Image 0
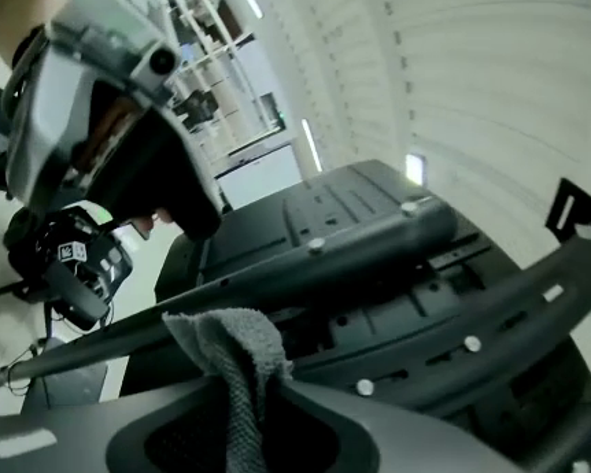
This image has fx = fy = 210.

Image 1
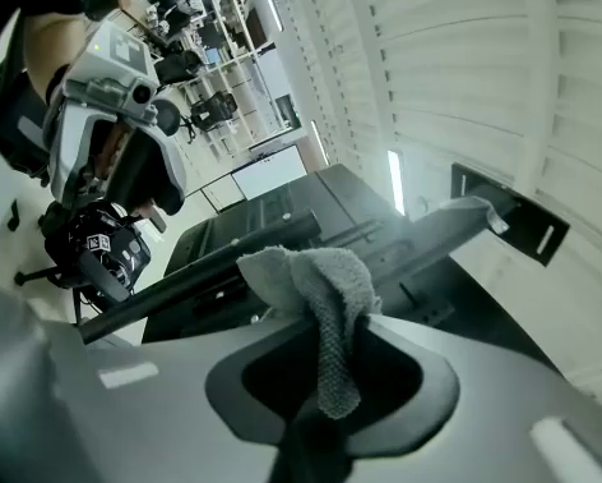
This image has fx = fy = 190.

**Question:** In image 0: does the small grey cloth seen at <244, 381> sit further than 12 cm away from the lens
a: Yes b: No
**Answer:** b

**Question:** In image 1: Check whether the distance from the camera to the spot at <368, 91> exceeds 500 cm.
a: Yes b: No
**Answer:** b

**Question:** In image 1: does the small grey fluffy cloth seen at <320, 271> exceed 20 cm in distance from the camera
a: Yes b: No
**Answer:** b

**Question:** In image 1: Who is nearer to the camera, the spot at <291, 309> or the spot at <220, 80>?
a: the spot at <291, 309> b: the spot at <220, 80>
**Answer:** a

